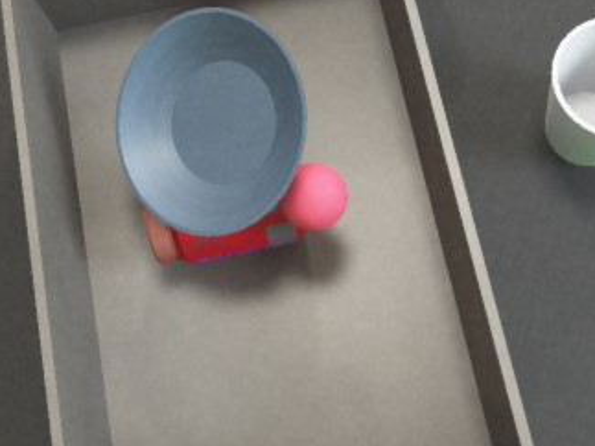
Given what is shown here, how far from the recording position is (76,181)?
28.22 inches

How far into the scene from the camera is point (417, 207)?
27.51 inches

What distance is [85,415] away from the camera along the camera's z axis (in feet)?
2.024

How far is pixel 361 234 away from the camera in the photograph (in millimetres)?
696

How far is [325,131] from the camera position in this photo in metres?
0.717

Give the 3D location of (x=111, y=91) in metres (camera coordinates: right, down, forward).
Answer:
(-0.141, -0.099, 0.735)

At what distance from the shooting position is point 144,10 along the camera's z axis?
2.443 feet

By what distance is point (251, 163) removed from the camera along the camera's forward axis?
0.612m

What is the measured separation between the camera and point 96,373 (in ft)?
2.186
